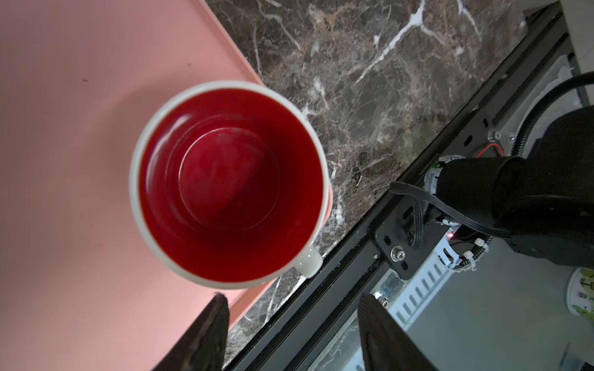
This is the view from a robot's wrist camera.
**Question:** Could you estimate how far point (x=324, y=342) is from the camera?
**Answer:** 20.8 centimeters, roughly.

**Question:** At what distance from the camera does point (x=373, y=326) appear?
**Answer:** I'd estimate 8.0 centimeters.

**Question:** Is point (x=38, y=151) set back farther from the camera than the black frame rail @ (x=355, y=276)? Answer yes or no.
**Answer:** No.

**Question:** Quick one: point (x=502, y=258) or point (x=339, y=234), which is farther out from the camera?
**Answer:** That would be point (x=502, y=258).

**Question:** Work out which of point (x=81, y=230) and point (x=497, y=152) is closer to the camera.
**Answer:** Point (x=81, y=230) is closer.

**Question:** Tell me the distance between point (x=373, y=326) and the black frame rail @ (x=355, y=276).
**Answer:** Straight line: 14.4 centimeters.

